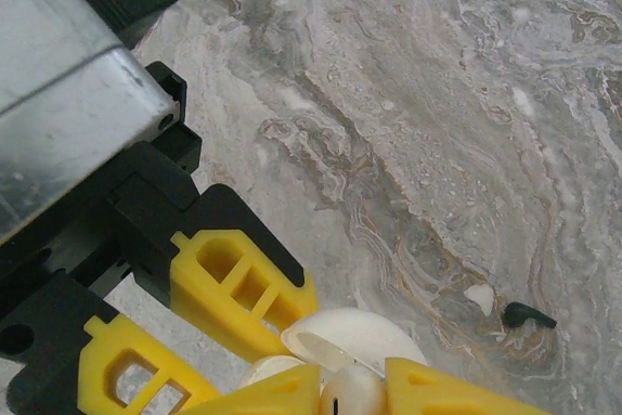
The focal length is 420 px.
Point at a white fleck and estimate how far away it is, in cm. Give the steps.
Location: (480, 293)
Edge pixels: (472, 286), (493, 305)
Apparent size = sqrt((493 - 472)**2 + (305 - 286)**2) = 28 px
True size ~ 1.8 cm
Depth = focal length * true size / apparent size = 420 * 1.8 / 28 = 27.0 cm
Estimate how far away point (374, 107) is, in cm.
36.5
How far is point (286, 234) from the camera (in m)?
0.315
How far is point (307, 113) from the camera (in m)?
0.366
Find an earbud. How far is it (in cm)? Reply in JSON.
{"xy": [352, 398], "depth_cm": 8.2}
